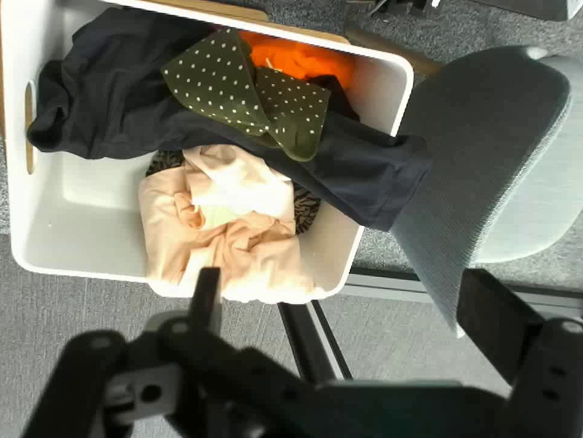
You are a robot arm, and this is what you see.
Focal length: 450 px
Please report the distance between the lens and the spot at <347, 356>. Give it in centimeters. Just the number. 180.0
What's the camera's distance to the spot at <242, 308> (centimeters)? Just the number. 154.8
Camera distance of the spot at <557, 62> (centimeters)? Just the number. 87.1
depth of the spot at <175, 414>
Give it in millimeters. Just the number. 112
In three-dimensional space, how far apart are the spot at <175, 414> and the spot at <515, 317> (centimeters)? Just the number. 9.7
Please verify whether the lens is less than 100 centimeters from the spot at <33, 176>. yes
